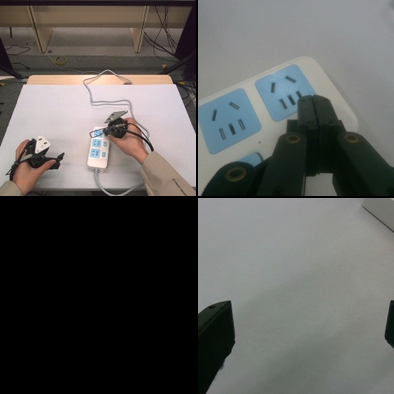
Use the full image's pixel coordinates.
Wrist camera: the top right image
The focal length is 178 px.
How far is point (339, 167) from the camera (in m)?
0.070
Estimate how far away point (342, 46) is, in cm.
17.7
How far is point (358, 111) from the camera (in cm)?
14.9
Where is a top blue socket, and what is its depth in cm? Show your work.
Position in the image: (284, 91)
Opposite edges: (264, 102), (307, 81)
Apparent size = sqrt((307 - 264)^2 + (102 - 81)^2) = 48 px
Physical size: about 3.4 cm
Distance from the camera = focal length * physical size / apparent size = 178 * 3.4 / 48 = 12.6 cm
